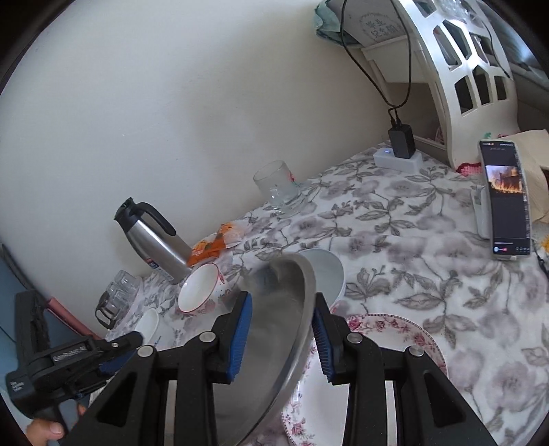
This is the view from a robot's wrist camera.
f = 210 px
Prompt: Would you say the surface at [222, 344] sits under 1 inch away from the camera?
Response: No.

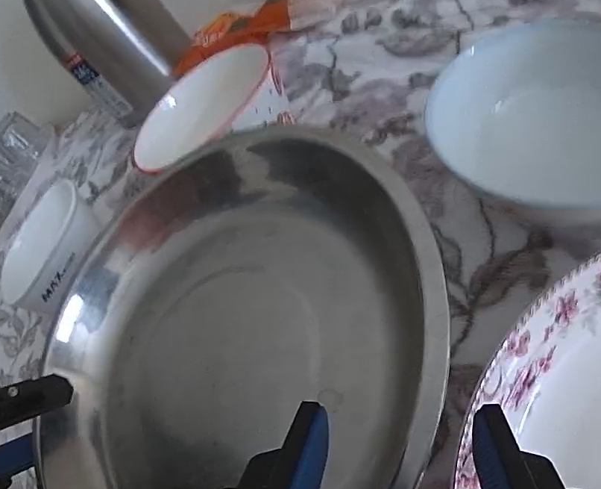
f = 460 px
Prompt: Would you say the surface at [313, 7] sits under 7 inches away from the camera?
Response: No.

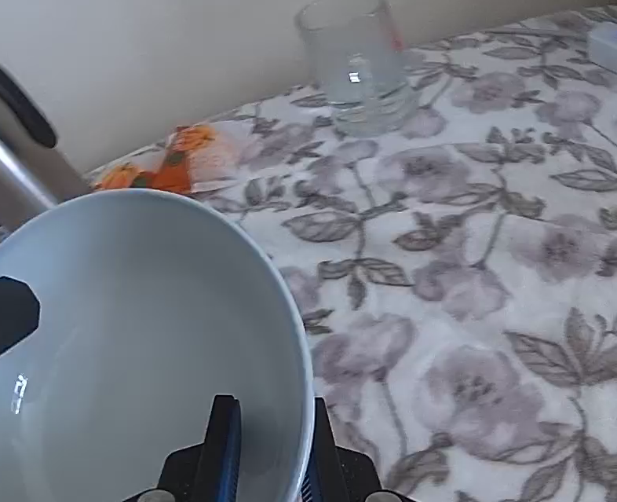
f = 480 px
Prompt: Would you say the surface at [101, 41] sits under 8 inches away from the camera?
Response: No.

